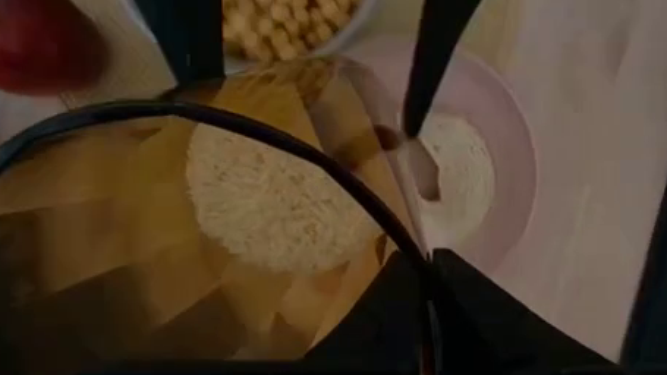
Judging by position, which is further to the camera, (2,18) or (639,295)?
(639,295)

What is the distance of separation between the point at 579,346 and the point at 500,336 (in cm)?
1.1

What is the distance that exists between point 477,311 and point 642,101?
352mm

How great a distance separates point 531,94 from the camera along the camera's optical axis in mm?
345

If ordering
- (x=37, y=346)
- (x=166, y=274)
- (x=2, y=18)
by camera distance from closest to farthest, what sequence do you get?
(x=37, y=346)
(x=166, y=274)
(x=2, y=18)

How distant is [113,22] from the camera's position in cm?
36.6

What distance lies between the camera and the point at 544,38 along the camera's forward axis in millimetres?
340

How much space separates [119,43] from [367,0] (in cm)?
18.7

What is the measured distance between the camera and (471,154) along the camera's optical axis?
34.7 cm

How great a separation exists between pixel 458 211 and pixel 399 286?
28.0 cm

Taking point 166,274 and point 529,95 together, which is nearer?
point 166,274

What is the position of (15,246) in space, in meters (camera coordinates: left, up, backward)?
(0.083, -0.016, -0.133)

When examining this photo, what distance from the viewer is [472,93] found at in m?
0.342

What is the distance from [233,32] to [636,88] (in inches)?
11.65

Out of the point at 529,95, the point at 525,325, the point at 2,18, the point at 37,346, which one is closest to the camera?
the point at 525,325

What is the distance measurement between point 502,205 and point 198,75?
255 mm

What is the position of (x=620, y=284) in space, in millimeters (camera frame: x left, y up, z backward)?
(-229, -78, -353)

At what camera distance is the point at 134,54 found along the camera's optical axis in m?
0.367

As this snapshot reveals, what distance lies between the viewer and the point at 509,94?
33.4 centimetres

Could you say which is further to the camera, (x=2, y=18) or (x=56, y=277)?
(x=2, y=18)

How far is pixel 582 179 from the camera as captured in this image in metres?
0.347

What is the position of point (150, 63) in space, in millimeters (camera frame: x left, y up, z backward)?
(133, 91, -366)

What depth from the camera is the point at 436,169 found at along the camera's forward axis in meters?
0.343
